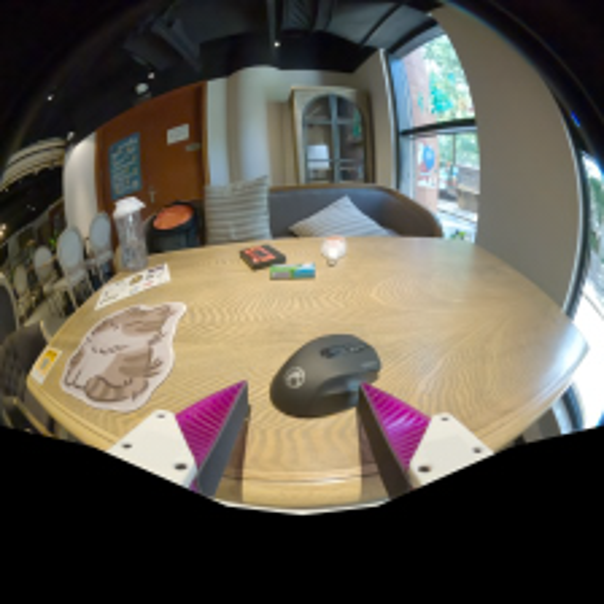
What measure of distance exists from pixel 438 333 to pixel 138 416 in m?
0.375

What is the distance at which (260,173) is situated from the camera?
2.405 metres

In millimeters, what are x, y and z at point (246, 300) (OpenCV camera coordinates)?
(-91, -1, 380)

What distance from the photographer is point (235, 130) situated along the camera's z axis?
2.094 metres

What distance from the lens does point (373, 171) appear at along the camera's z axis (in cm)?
223.3

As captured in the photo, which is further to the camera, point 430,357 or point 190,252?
point 190,252

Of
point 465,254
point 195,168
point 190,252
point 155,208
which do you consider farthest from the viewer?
point 155,208

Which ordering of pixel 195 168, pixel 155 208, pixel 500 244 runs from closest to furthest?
pixel 500 244 < pixel 195 168 < pixel 155 208

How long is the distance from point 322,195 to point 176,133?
7.766 ft

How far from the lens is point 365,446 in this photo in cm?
16.0

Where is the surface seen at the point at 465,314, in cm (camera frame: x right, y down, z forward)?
(25.6, 2.1, 30.6)

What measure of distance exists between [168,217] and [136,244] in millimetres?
921

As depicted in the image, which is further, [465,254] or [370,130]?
[370,130]

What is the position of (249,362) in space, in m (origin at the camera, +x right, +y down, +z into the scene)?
(-0.060, 0.070, 0.257)

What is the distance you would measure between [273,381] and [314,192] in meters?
1.459

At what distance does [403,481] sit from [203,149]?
3112 mm

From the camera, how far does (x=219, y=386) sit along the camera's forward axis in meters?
0.225

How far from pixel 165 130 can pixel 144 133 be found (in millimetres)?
361

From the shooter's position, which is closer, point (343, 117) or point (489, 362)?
point (489, 362)

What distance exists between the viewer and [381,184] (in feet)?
7.103

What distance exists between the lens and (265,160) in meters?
2.332

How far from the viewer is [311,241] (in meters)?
0.649

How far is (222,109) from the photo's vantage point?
194.3 centimetres
